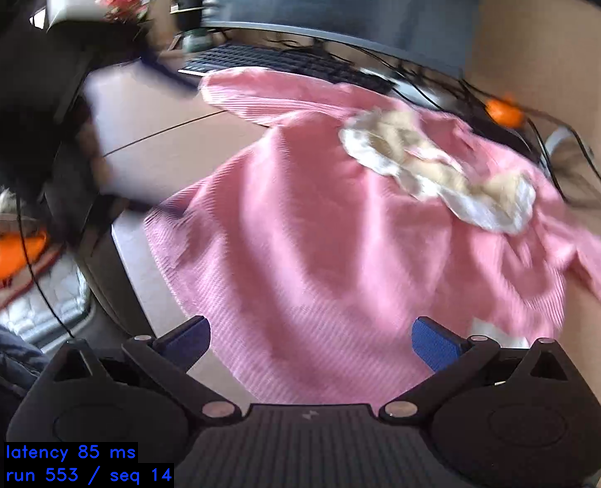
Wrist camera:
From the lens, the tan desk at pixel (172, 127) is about 39.1 cm away.
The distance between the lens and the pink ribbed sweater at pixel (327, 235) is 19.9 cm.
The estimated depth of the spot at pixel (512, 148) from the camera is 37.9 cm.
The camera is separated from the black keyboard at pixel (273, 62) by 48.6 cm.
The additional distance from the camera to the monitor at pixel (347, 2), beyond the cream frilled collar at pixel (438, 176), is 15.3 cm.
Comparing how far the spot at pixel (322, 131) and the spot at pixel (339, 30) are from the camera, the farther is the spot at pixel (339, 30).
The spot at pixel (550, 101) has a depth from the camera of 33.2 cm.
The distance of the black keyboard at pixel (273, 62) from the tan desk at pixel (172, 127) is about 22.6 cm.
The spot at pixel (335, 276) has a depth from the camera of 17.8 cm.
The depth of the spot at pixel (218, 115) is 40.6 cm.
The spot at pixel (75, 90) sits 11.1 cm from the camera.
